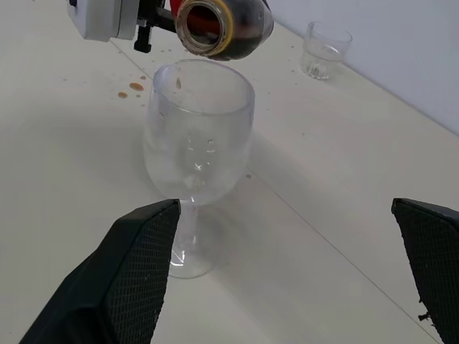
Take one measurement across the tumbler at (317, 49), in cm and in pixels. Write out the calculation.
Physical size ~ 7.6 cm
Edges: (303, 45), (343, 57)
Size in pixels = sqrt((343 - 303)**2 + (57 - 45)**2) = 42 px
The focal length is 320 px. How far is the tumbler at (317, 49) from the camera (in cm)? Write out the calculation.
Distance = focal length * physical size / size in pixels = 320 * 7.6 / 42 = 57.9 cm
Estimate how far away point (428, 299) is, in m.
0.084
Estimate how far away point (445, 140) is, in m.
0.549
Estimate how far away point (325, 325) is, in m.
0.285
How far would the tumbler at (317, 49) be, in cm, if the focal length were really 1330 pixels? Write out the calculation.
Distance = focal length * physical size / size in pixels = 1330 * 7.6 / 42 = 240.7 cm
